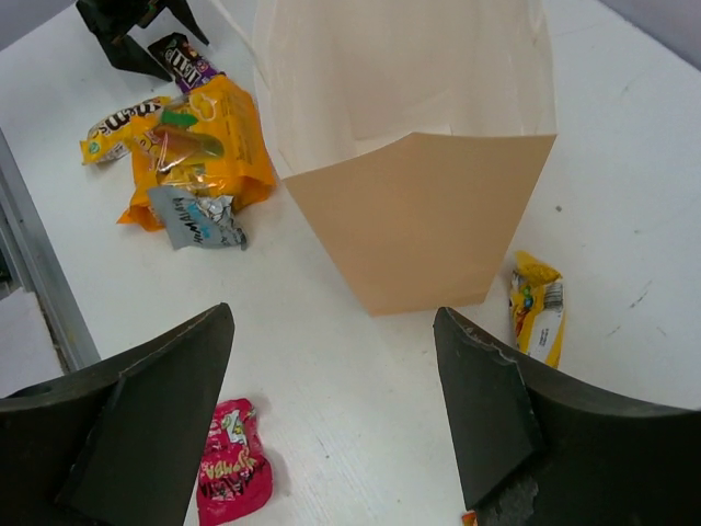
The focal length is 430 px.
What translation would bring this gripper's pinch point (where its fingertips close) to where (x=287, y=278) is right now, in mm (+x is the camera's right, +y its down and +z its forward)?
(-60, -7, 304)

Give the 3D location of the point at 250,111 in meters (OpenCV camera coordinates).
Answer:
(-0.115, -0.181, 0.490)

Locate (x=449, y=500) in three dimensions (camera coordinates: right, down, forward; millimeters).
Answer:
(84, 197, 364)

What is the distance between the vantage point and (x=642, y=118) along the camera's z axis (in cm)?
44.5

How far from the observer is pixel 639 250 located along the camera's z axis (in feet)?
1.324

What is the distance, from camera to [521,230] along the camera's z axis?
0.429 m

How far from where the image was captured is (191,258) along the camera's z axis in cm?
48.1

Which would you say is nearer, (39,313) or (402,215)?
(402,215)

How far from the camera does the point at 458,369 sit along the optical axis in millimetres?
119

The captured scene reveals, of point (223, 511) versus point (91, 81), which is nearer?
point (223, 511)

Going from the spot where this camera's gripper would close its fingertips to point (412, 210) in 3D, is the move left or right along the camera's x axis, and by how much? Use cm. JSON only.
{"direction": "right", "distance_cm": 3.8}

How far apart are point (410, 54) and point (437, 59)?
0.085 ft

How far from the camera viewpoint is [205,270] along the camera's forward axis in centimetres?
47.3

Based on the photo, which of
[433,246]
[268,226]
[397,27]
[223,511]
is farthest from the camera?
[268,226]

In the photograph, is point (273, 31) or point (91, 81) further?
point (91, 81)

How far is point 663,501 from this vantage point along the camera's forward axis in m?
0.047

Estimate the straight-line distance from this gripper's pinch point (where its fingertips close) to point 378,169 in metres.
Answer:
0.073

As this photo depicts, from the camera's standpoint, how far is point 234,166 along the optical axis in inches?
17.24

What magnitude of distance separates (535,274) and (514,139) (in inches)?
8.76

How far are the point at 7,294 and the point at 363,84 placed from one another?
0.484 m

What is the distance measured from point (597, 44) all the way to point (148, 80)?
566mm

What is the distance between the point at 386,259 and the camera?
28.0 cm

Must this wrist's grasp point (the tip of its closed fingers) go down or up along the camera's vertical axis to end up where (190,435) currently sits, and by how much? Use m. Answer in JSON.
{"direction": "down", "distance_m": 0.027}

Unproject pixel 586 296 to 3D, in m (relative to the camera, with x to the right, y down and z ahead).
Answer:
(0.220, 0.025, 0.398)

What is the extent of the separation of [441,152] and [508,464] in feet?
0.434

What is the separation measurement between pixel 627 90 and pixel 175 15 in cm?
51.9

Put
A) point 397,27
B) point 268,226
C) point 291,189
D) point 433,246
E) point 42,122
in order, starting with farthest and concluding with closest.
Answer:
point 42,122 > point 268,226 > point 397,27 > point 433,246 > point 291,189
